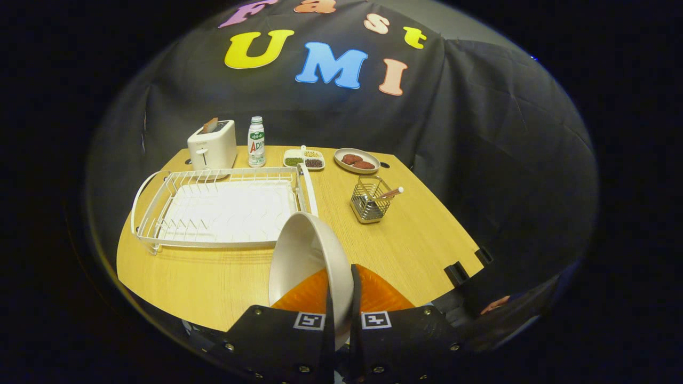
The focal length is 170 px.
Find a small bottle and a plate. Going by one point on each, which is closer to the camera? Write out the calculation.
Small bottle: pixel (254, 139), depth ≈ 46.5 cm
Plate: pixel (344, 151), depth ≈ 75.5 cm
Depths: 46.5 < 75.5
Closer to the camera: small bottle
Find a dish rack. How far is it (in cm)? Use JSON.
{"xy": [212, 209], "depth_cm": 34.3}
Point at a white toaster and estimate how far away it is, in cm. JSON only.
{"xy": [212, 144], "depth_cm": 35.6}
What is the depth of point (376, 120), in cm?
93.2
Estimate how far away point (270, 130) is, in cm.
76.1
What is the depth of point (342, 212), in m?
0.472
